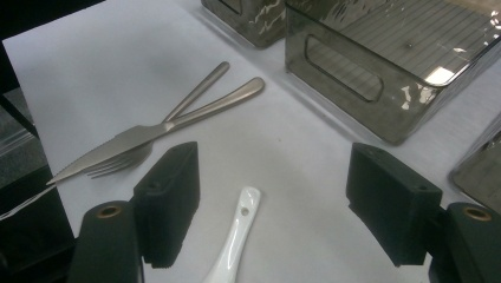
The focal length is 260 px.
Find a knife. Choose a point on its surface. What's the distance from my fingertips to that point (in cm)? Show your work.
Where the fingertips would meet: at (270, 156), depth ≈ 11.2 cm
Knife: at (141, 133), depth ≈ 25.8 cm
Ahead = object depth − fingertip depth = 25.8 − 11.2 = 14.6 cm
Right of the fingertips ≈ -11.9 cm
Down from the fingertips ≈ -1.5 cm
Distance = √(ahead² + right² + down²) = √(14.6² + (-11.9)² + (-1.5)²) = 18.9 cm
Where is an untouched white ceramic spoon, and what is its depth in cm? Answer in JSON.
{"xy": [223, 271], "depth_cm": 18.2}
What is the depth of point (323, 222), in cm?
20.0
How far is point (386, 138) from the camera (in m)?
0.23
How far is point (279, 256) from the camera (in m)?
0.19
